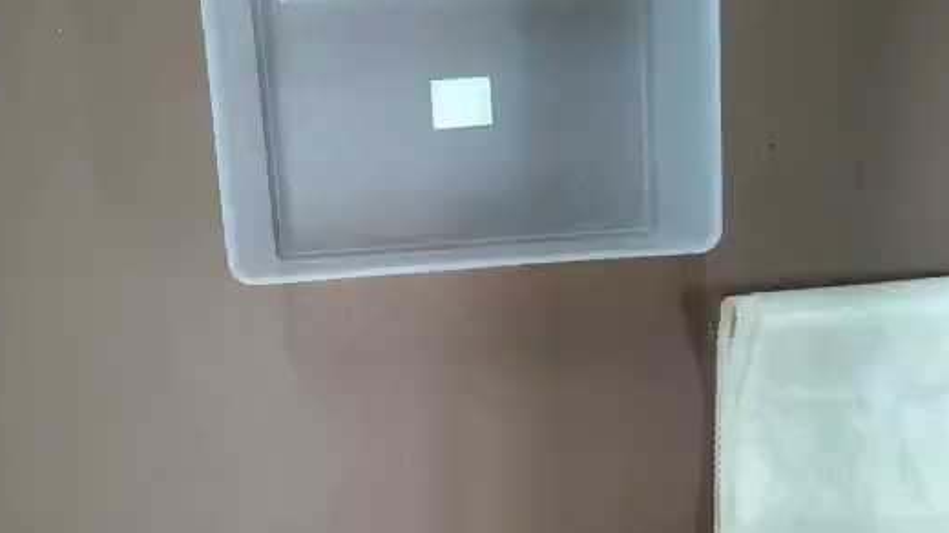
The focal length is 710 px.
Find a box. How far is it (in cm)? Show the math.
Position in the image: (241, 137)
Opposite edges: (209, 91), (719, 87)
Size in pixels = sqrt((719 - 209)**2 + (91 - 87)**2) = 510 px
True size ~ 32.4 cm
Distance = focal length * true size / size in pixels = 710 * 32.4 / 510 = 45.1 cm
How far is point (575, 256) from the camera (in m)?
0.46
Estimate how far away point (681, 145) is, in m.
0.50
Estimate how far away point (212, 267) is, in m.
0.56
